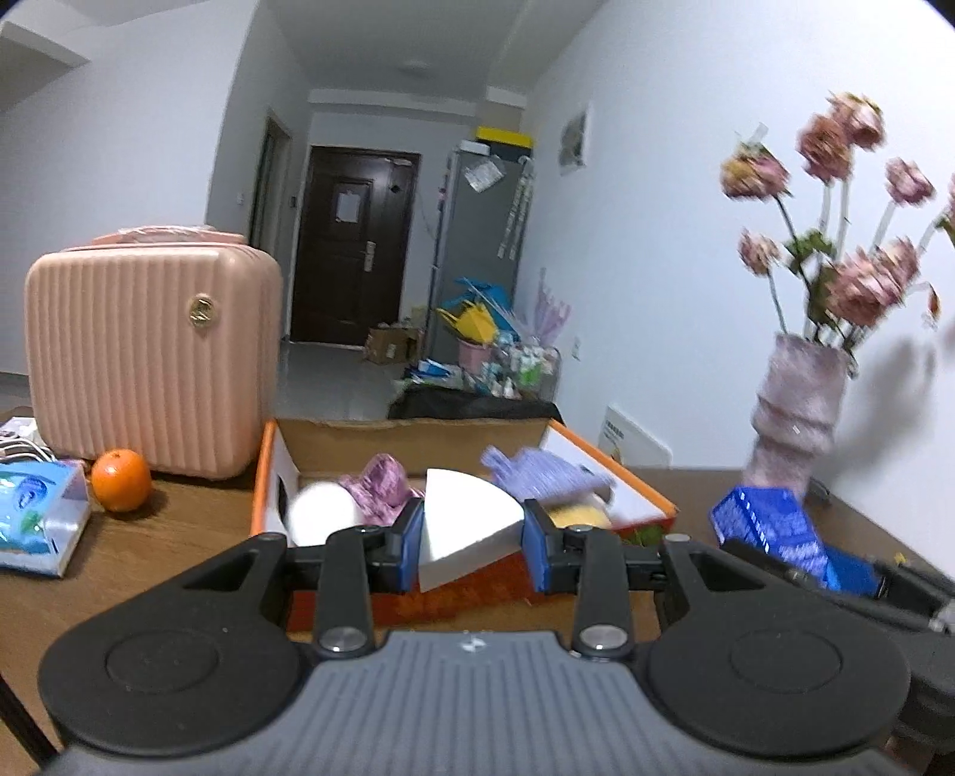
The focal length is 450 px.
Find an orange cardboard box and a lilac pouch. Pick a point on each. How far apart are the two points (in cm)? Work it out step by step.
Orange cardboard box: pixel (262, 495), depth ≈ 27.7 cm
Lilac pouch: pixel (538, 474), depth ≈ 36.5 cm
Offset across the image ≈ 19.8 cm
Depth offset = 36.5 − 27.7 = 8.8 cm
Total distance = √(offset across the image² + depth offset²) = √(19.8² + 8.8²) = 21.7 cm
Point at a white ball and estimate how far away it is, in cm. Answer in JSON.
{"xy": [319, 516], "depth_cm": 31.1}
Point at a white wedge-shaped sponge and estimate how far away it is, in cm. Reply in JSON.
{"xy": [462, 525], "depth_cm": 13.8}
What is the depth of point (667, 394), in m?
1.214
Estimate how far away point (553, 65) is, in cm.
238.6
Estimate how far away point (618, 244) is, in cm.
155.2
